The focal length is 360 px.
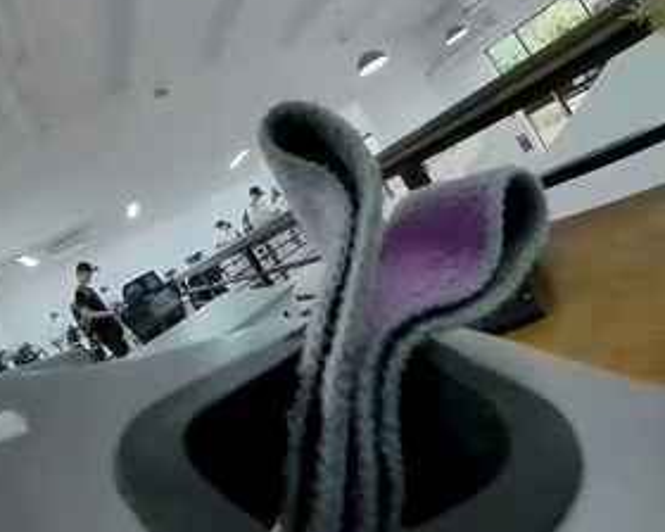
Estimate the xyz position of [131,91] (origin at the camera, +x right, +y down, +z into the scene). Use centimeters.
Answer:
(-325.1, -253.7, 486.1)

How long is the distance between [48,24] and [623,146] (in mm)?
4699

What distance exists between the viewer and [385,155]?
96.4cm

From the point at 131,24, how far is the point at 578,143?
4819 millimetres

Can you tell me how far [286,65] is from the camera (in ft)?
20.370

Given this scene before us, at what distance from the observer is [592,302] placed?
43.7 cm

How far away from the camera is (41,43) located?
2.877 meters

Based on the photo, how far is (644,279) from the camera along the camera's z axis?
392mm

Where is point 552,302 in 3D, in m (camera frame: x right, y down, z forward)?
(0.317, 0.070, 0.495)

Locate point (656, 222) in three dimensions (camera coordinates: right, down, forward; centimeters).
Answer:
(49.9, -3.2, 44.4)

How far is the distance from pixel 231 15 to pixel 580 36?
5333 millimetres

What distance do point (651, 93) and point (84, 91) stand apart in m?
6.179

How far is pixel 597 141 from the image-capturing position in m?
1.770

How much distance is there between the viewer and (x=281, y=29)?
17.286 feet

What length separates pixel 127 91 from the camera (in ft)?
15.712

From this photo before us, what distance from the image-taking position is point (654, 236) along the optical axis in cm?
43.0

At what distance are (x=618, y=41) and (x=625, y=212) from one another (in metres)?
0.305
